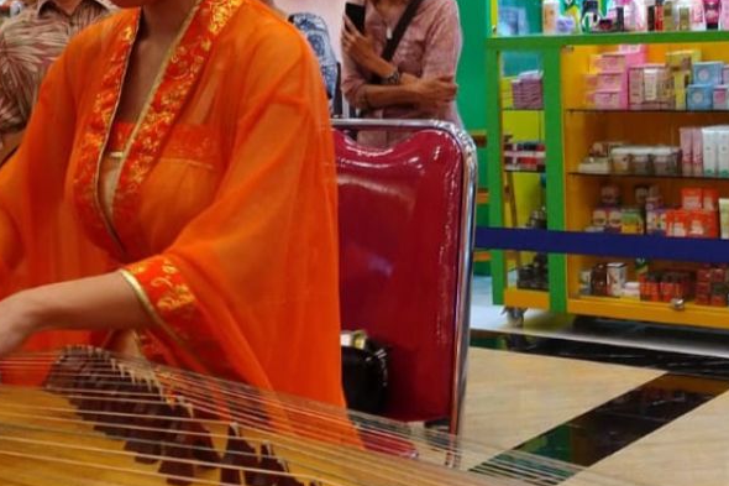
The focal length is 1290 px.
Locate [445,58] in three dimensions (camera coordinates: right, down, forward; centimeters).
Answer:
(29, -65, 459)

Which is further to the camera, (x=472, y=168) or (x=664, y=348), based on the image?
(x=664, y=348)

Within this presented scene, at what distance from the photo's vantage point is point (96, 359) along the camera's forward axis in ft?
5.29

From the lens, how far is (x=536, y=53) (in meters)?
6.07

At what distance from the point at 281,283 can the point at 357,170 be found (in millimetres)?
738

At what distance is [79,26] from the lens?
350cm

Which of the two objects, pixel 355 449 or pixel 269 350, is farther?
pixel 269 350

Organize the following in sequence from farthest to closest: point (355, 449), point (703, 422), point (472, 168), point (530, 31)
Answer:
point (530, 31)
point (703, 422)
point (472, 168)
point (355, 449)

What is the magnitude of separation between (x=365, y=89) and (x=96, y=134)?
3.05 meters

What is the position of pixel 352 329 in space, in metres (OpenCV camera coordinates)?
(-0.02, 0.14, 2.18)

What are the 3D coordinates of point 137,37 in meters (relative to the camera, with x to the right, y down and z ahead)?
(-0.31, -0.28, 1.73)

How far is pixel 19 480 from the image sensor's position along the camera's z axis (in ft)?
3.98

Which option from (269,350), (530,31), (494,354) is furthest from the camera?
(530,31)

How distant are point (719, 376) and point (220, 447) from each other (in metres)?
3.87

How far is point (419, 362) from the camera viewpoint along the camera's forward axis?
2.15 m

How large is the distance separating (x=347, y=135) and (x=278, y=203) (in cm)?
99

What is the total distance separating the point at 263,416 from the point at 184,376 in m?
0.16

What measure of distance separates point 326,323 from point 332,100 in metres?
3.22

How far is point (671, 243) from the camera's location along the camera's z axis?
3.71 metres

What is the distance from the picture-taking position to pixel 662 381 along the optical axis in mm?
4765

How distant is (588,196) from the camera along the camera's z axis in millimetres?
5787

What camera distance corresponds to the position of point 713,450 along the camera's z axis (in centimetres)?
393

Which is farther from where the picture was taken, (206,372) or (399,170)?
(399,170)
